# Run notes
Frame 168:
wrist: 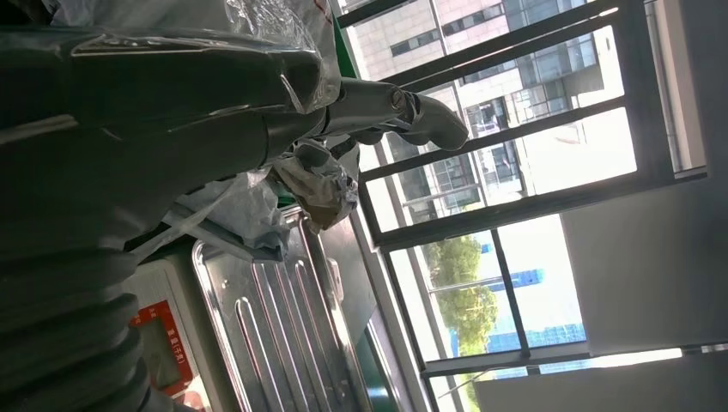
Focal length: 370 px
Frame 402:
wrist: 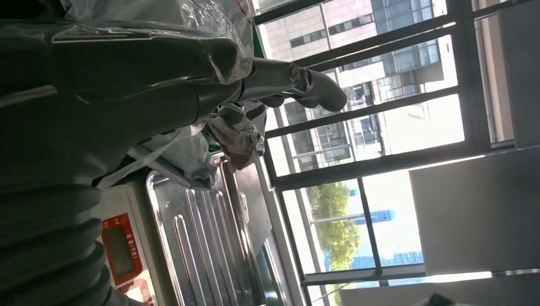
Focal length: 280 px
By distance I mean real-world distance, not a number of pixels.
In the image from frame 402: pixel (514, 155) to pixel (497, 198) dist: 1.1 ft
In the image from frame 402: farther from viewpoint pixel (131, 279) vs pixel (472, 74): pixel (472, 74)
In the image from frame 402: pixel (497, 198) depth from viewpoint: 6.8 ft
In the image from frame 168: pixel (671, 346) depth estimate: 7.1 ft
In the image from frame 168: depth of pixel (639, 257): 7.0 ft
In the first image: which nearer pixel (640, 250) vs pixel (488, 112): pixel (640, 250)
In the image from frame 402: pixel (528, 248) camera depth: 6.7 ft
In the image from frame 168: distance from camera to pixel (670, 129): 6.4 ft
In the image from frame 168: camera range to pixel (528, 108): 7.7 ft
